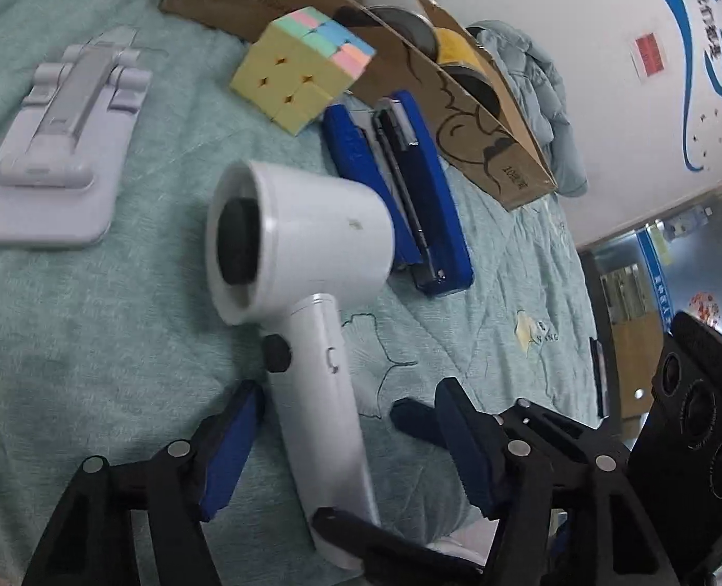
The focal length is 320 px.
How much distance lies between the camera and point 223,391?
4.46 inches

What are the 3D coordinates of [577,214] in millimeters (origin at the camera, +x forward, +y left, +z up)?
(1882, -1563, 572)

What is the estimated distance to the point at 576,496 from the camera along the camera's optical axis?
6.4 centimetres

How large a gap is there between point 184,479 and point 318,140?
0.20 meters

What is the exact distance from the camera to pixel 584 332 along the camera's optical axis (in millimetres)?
524

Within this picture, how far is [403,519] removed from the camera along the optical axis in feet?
0.47

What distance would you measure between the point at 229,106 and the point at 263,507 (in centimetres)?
21.0

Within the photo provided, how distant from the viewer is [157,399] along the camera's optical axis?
9.5 centimetres

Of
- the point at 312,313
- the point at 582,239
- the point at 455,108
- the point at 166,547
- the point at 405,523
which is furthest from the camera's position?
the point at 582,239

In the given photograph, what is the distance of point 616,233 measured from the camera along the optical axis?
2049 millimetres

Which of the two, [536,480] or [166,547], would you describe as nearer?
[166,547]

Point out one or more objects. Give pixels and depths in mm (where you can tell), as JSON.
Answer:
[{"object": "white plastic hair dryer", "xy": [297, 261], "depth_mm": 96}, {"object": "blue stapler", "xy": [402, 183]}, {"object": "pale green quilted bedspread", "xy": [62, 334]}, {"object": "grey folding stand", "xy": [62, 141]}, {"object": "pastel puzzle cube", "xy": [303, 68]}]

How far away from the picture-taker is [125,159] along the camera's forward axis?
10.8 centimetres

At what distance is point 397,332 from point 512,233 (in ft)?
0.90

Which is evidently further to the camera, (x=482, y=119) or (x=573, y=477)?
(x=482, y=119)

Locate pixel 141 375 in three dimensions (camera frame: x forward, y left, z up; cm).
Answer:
(9.4, 7.9, -3.0)

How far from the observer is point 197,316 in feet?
0.38

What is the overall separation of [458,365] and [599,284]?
2.79 m
